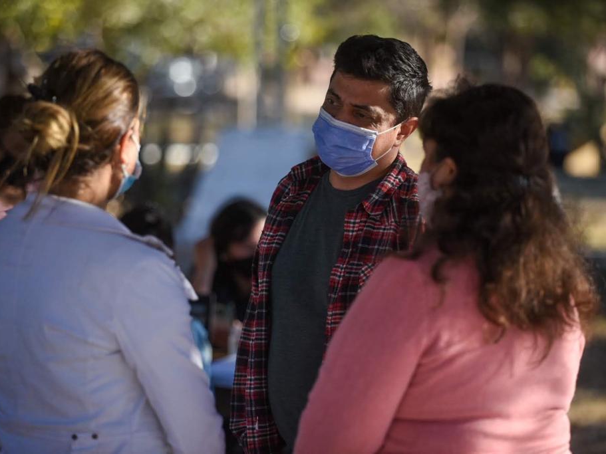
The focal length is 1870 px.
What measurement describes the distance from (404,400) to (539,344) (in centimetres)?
30

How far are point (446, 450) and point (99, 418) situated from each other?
1.01 metres

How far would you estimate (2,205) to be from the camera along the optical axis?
652 cm

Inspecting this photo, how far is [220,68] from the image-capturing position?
73.7 meters

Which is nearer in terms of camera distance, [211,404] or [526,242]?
[526,242]

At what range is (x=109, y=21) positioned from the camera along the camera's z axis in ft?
76.4

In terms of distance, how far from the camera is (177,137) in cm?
4411

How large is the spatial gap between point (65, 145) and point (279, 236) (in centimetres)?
84

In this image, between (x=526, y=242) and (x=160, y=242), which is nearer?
(x=526, y=242)

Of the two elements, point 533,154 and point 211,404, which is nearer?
point 533,154

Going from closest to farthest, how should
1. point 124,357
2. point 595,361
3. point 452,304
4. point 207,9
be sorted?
point 452,304 → point 124,357 → point 595,361 → point 207,9

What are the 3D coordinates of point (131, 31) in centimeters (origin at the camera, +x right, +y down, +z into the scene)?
(-222, -253, 2419)

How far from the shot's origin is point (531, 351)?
3.84 meters

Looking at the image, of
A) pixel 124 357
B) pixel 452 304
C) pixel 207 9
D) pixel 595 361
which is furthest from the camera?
pixel 207 9

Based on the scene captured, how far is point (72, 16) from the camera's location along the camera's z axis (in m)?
20.8

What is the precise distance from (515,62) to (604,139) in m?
19.4

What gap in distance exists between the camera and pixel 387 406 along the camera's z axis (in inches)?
148

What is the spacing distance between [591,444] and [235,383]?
684 cm

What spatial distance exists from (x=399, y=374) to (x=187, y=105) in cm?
6033

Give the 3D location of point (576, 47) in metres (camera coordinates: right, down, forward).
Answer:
(7.93, -5.21, 54.24)

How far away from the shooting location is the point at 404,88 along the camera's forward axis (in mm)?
5119

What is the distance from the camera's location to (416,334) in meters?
3.68

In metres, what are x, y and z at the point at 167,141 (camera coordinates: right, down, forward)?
(-2.02, -1.28, 27.83)
